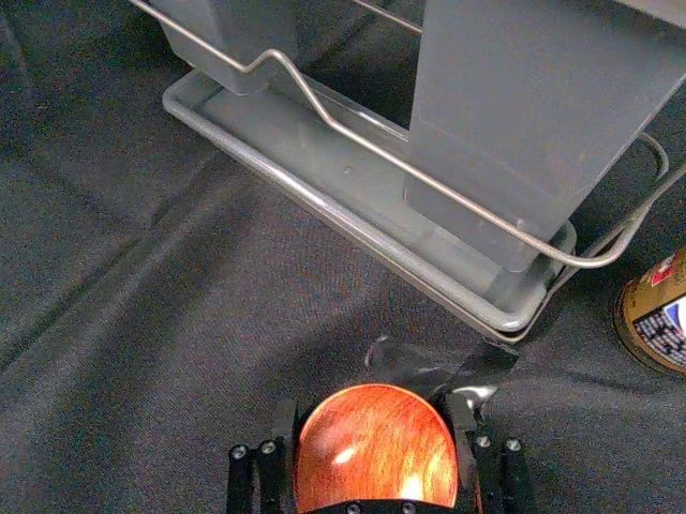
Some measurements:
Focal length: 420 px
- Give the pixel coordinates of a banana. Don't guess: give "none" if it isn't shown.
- none
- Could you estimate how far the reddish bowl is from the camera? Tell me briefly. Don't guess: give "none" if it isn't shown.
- 6.4 in, roughly.
